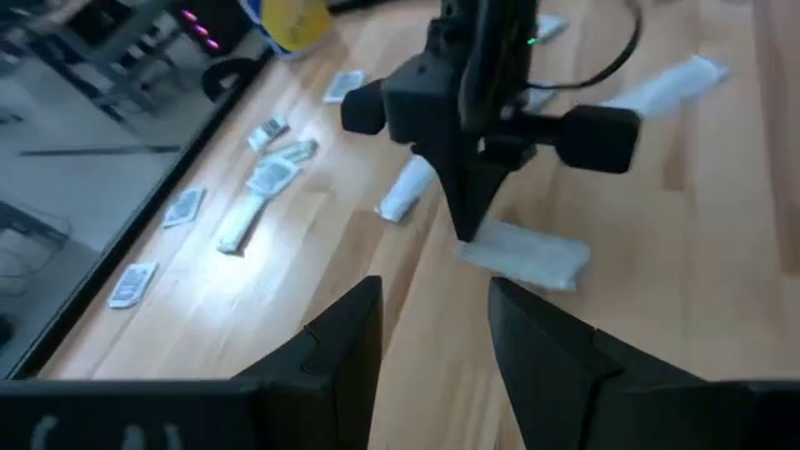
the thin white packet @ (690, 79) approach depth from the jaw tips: 0.25 meters
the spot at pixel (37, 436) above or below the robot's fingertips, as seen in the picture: below
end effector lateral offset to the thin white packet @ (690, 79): 0.22 meters right
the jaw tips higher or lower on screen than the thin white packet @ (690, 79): lower
